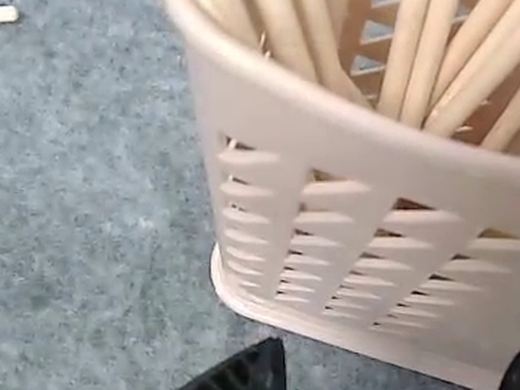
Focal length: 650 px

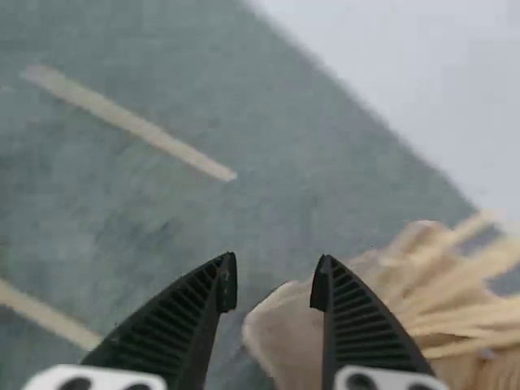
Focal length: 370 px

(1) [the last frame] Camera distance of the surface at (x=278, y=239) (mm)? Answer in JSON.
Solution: {"result_mm": 322}
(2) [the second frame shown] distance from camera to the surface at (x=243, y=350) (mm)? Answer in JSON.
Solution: {"result_mm": 276}
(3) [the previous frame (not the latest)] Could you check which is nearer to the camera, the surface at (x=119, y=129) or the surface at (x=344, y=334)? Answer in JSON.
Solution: {"result": "surface at (x=344, y=334)"}
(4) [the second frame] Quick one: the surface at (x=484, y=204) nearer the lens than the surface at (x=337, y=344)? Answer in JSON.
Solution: {"result": false}
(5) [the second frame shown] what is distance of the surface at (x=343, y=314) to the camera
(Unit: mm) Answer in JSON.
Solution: {"result_mm": 98}
